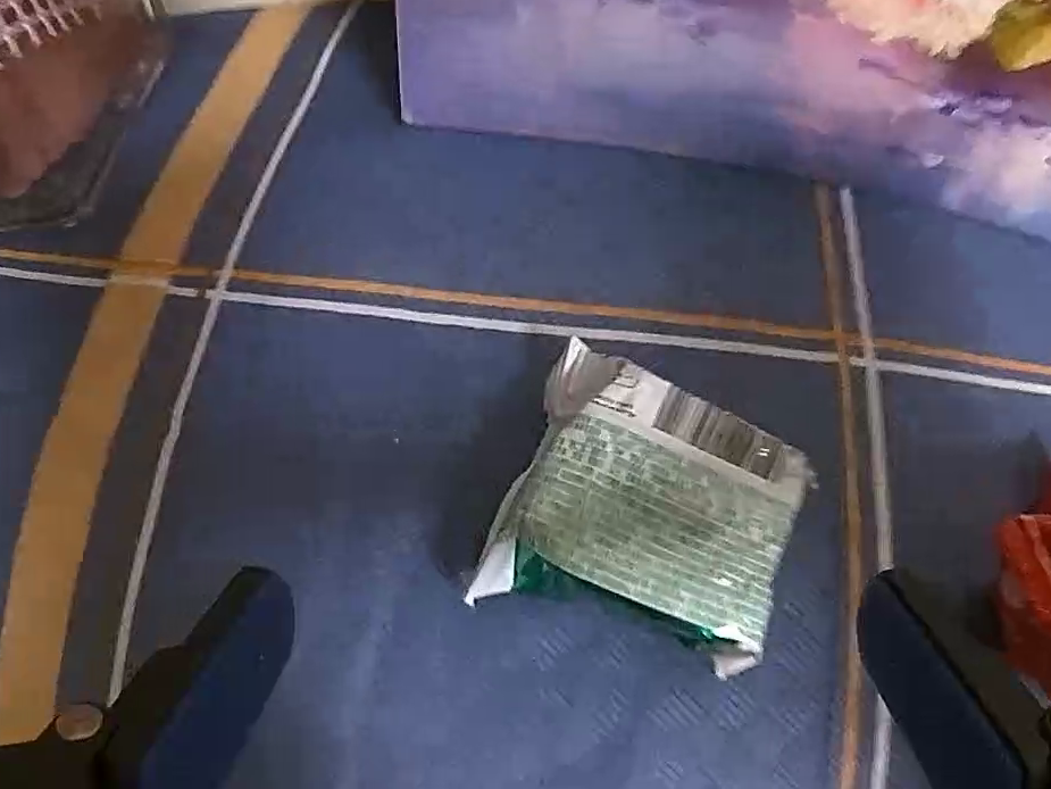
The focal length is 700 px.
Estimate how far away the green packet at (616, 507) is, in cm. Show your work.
True size ≈ 6.1 cm
Edge pixels: (525, 472), (777, 569)
Apparent size = √((777 − 525)² + (569 − 472)²) = 270 px
Depth = focal length × true size / apparent size = 700 × 6.1 / 270 = 15.8 cm
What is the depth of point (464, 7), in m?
0.195
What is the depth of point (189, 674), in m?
0.076
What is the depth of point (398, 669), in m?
0.155
